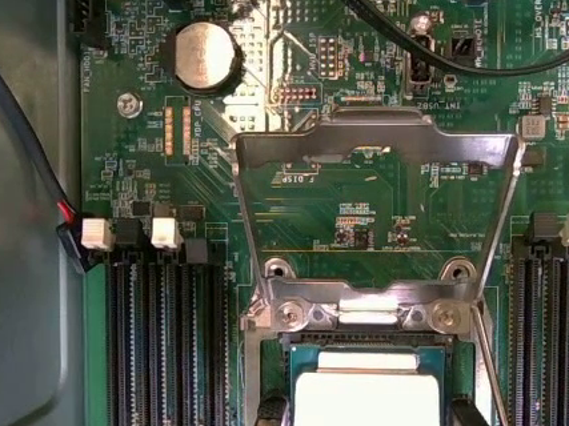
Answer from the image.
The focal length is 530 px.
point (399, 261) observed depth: 16 centimeters
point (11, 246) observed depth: 14 centimeters
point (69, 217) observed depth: 16 centimeters
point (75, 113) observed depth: 17 centimeters
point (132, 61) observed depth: 17 centimeters
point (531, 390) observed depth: 15 centimeters
